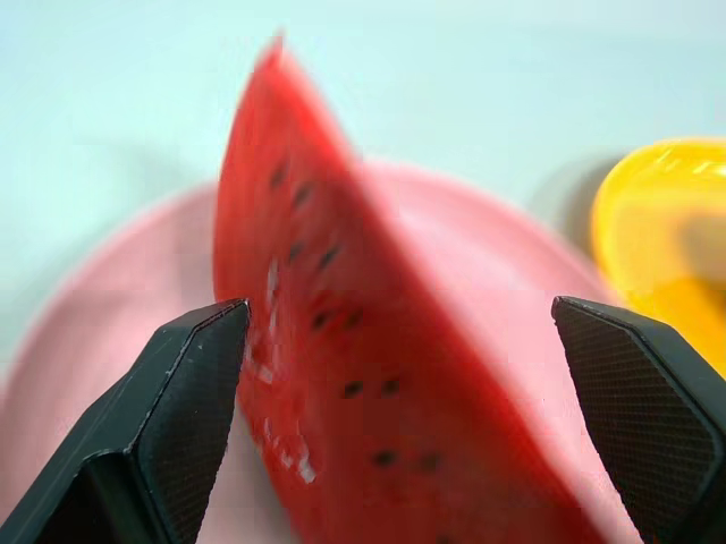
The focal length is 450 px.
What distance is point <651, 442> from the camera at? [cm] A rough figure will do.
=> Close to 7 cm.
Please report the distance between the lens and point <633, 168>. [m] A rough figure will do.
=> Roughly 0.23 m from the viewpoint.
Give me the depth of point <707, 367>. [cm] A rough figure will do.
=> Its depth is about 7 cm.
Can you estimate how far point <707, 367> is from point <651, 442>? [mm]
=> About 14 mm apart.
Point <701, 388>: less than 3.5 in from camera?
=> Yes.
